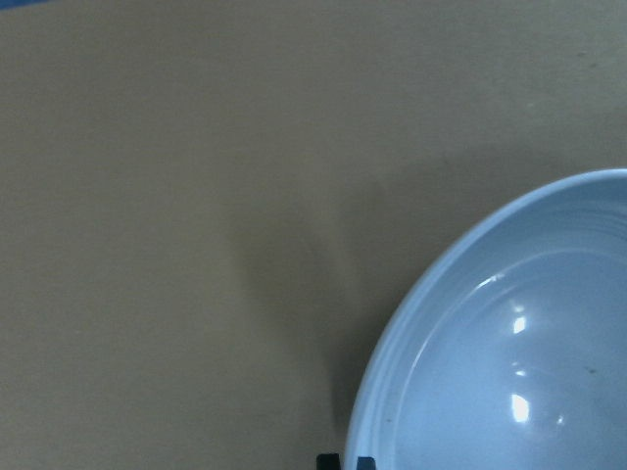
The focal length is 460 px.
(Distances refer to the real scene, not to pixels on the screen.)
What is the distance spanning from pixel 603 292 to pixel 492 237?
0.06 meters

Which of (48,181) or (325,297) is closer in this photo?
(48,181)

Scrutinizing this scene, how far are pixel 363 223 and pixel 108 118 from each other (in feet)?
0.34

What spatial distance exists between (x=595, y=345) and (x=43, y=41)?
23.3 cm

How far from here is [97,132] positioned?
0.517 feet

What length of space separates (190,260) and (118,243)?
0.03m

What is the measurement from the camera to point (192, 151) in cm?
16.7

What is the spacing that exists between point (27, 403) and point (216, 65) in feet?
0.46

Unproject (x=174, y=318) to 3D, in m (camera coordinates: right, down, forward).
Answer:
(-0.052, 0.031, 0.172)

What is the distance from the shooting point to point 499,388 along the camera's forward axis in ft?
0.60

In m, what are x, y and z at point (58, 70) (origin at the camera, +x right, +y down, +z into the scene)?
(-0.086, -0.056, 0.152)

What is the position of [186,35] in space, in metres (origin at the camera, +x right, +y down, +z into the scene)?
(-0.045, -0.072, 0.162)

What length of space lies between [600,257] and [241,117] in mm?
150

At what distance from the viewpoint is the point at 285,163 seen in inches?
6.95

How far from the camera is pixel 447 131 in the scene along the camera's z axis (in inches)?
7.63

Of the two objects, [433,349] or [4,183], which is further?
[433,349]

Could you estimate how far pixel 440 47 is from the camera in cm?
18.8

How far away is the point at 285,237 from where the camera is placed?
180mm

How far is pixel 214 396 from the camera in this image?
179 mm

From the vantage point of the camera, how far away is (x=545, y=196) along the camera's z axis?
166 mm

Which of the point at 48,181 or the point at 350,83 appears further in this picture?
the point at 350,83
